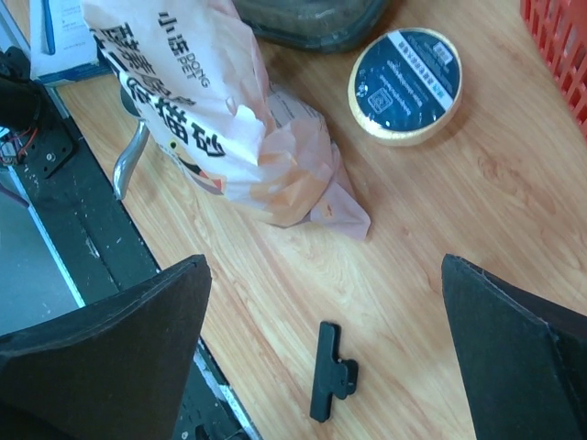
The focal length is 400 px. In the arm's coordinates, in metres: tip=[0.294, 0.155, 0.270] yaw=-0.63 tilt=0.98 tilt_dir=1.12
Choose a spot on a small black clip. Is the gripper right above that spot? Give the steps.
Small black clip: pixel (336, 375)
Spot straight below the gripper: (388, 254)
Offset right in the image ≈ -0.053 m
Offset up in the image ≈ -0.121 m
Image right, in the arm's axes = (cos(yaw), sin(yaw)) = (cos(-0.63), sin(-0.63)) = (0.808, -0.589)
Image up, in the arm's axes = (-sin(yaw), cos(yaw)) = (0.589, 0.808)
Move = offset right × image right + offset up × image up = -0.053 × (0.808, -0.589) + (-0.121) × (0.589, 0.808) = (-0.114, -0.067) m
Goal = tip + move = (0.294, 0.155) + (-0.114, -0.067) = (0.180, 0.088) m
Length of the move = √((-0.114)² + (-0.067)²) = 0.132 m
Lined up (within 0.02 m)? 0.132 ≥ 0.02, so no
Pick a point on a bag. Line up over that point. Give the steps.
Bag: pixel (165, 40)
Spot straight below the gripper: (388, 254)
Offset right in the image ≈ -0.140 m
Offset up in the image ≈ 0.159 m
Image right, in the arm's axes = (cos(yaw), sin(yaw)) = (cos(-0.63), sin(-0.63)) = (0.808, -0.589)
Image up, in the arm's axes = (-sin(yaw), cos(yaw)) = (0.589, 0.808)
Move = offset right × image right + offset up × image up = -0.140 × (0.808, -0.589) + 0.159 × (0.589, 0.808) = (-0.019, 0.211) m
Goal = tip + move = (0.294, 0.155) + (-0.019, 0.211) = (0.275, 0.366) m
Length of the move = √((-0.019)² + 0.211²) = 0.212 m
Already lined up (within 0.02 m)? 0.212 ≥ 0.02, so no
